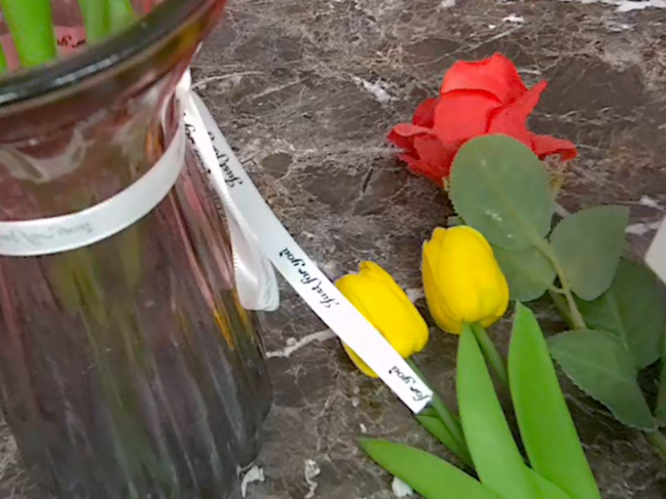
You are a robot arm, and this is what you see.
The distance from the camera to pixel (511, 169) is 32.1 cm.
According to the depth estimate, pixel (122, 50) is 10.0 cm from the camera.
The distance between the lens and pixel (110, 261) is 15.3 cm.
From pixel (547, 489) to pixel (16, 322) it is 20.4 cm.
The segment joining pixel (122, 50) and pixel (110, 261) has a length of 6.4 cm.
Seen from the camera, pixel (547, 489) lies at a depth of 27.3 cm.
